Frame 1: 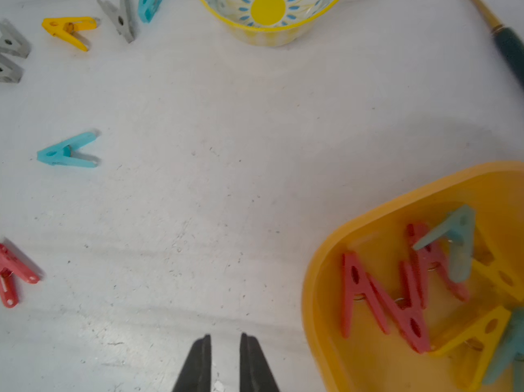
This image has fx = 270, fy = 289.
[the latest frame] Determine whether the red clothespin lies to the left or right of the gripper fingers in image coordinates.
left

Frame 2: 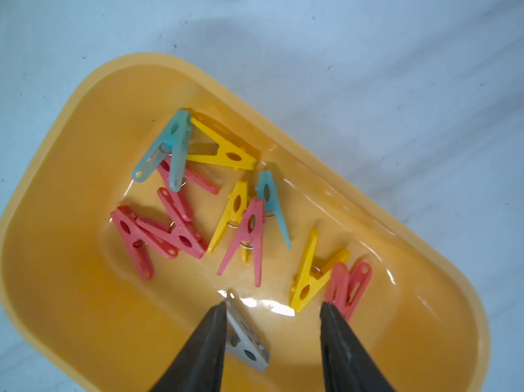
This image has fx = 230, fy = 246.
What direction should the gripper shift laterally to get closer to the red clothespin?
right

